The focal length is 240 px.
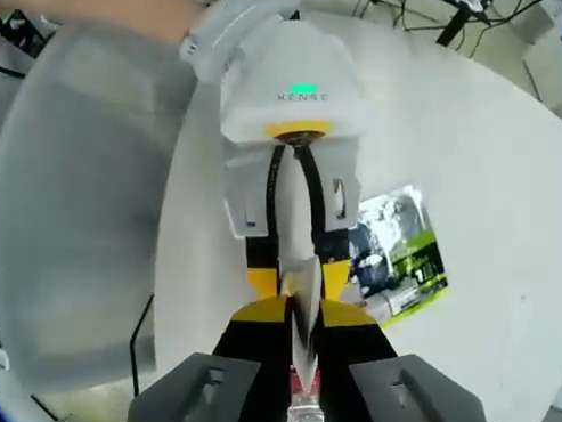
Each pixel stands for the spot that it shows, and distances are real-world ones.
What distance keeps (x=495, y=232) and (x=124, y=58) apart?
582 millimetres

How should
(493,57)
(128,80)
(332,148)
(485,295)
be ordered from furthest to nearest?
(493,57), (485,295), (128,80), (332,148)

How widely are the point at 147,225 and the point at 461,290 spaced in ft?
1.532

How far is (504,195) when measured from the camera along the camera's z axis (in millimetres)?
274

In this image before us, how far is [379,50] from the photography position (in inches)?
12.04

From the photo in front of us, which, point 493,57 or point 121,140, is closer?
point 121,140

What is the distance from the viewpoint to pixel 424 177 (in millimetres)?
278

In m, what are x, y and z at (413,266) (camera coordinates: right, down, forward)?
(0.160, 0.071, 0.260)

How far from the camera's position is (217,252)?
269 millimetres

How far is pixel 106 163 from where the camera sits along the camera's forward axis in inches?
9.93

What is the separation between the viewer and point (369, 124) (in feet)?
0.944

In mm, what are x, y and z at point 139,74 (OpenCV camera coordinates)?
(-195, -174, 244)

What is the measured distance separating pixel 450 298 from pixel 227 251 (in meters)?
0.301

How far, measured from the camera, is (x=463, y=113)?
0.958 ft

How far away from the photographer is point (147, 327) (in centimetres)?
25.9

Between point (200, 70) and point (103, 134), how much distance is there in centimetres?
24.1

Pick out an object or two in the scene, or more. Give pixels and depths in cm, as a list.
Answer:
- table (494, 203): 27.3 cm
- tube (304, 311): 10.4 cm
- sachets (397, 254): 26.0 cm

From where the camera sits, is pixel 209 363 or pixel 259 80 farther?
pixel 259 80
